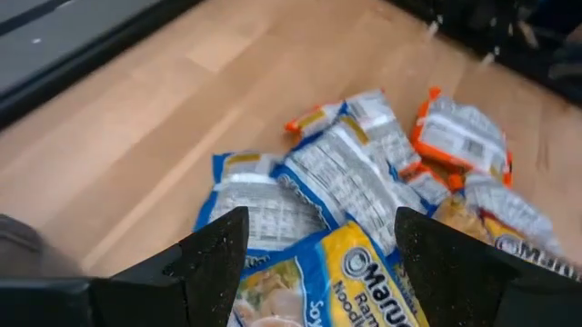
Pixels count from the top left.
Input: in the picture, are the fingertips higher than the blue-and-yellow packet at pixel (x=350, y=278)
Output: yes
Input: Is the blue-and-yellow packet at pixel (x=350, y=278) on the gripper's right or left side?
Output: right
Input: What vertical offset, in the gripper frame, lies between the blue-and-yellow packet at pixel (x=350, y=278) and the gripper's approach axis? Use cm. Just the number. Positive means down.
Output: 9
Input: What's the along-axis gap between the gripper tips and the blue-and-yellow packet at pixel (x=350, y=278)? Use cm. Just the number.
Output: 7
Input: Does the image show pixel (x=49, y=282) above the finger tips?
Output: no
